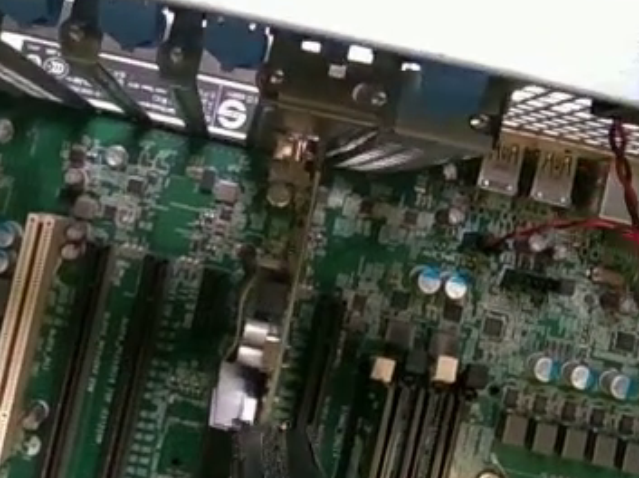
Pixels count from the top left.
real distance the spot at [201, 152] to the spot at [174, 225]:
27 millimeters
real distance the spot at [11, 196] to the spot at [125, 236]:
43 millimeters
real distance the spot at [15, 58] to the spot at [297, 105]:
67 millimeters
depth reading for the spot at [11, 196]:
237 millimeters
